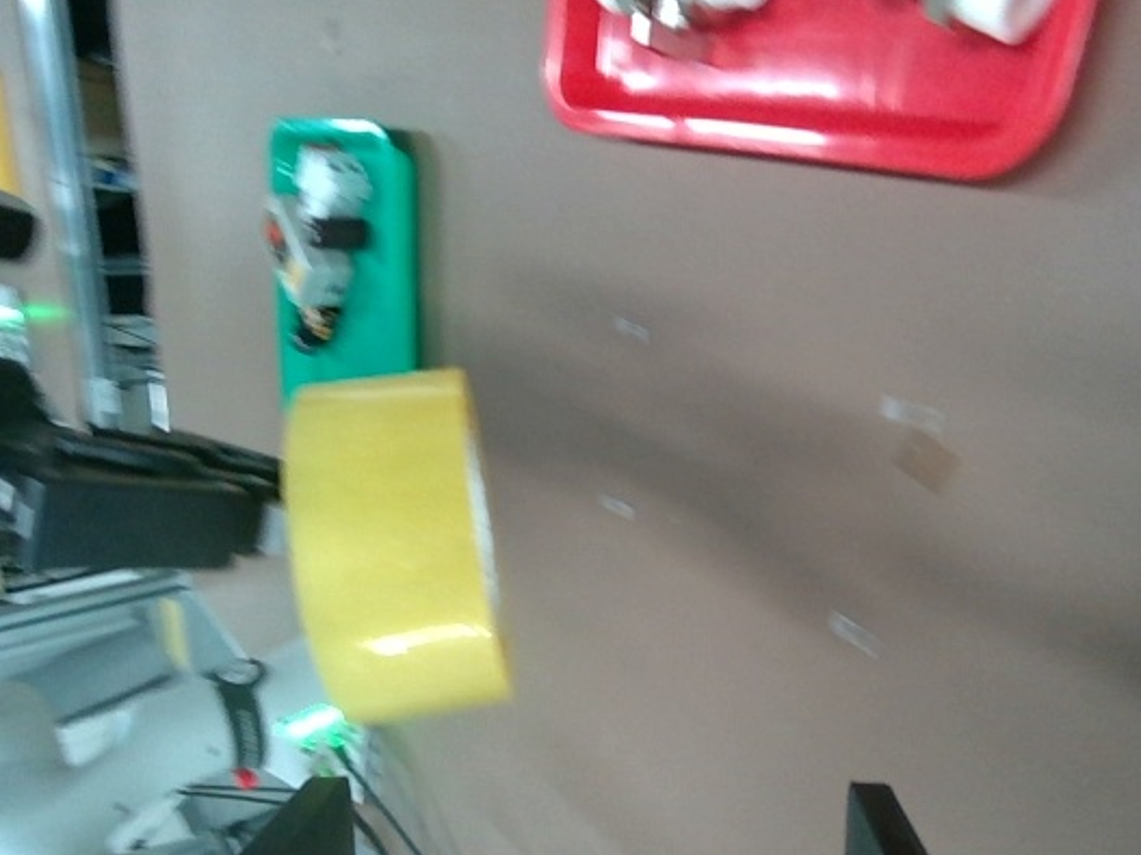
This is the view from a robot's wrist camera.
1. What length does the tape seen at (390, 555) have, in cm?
13.1
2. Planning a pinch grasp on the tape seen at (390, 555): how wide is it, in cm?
7.0
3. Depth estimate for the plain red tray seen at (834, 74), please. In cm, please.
41.7
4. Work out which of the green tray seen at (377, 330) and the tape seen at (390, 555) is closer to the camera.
tape
